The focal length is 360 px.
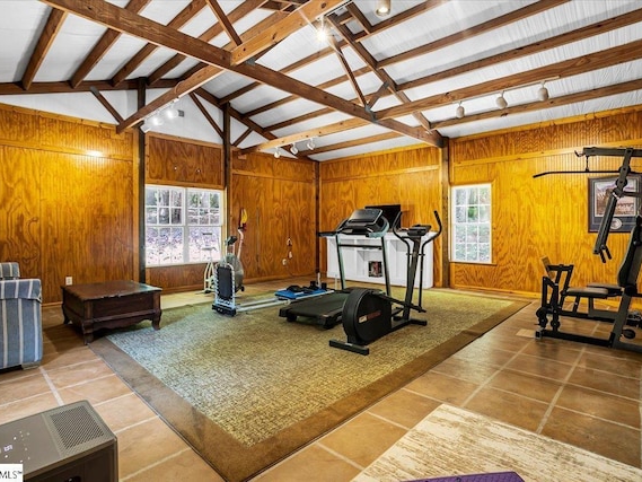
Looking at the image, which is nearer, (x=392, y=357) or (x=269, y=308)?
(x=392, y=357)

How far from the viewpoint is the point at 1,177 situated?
5482 millimetres

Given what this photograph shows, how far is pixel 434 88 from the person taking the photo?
5.95 metres

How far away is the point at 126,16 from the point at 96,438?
3.67 meters

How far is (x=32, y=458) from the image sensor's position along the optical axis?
110 centimetres

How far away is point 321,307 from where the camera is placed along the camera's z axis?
4923 millimetres

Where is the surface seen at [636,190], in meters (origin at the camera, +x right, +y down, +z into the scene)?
(4.74, -0.76, 5.37)

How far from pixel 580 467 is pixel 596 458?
5.1 inches

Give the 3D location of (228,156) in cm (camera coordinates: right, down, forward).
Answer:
(-202, -185, 802)

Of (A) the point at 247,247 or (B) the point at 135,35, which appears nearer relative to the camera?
(B) the point at 135,35

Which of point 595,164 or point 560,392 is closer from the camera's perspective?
point 560,392

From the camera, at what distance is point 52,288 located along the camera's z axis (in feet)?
19.5

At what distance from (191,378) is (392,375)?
1.67m

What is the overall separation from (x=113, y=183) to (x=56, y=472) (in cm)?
644

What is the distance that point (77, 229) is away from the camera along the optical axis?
6192 mm

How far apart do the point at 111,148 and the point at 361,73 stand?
15.0 ft

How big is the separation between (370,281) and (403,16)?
5282 mm

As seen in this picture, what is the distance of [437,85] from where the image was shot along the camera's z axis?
5846 millimetres

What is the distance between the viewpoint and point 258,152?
28.6 ft

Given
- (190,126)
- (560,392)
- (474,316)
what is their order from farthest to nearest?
(190,126), (474,316), (560,392)

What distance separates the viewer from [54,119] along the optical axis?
5.94 meters

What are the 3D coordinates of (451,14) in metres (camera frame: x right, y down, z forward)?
(1.60, -2.77, 4.43)

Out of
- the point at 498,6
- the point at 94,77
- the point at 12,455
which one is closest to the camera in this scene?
the point at 12,455
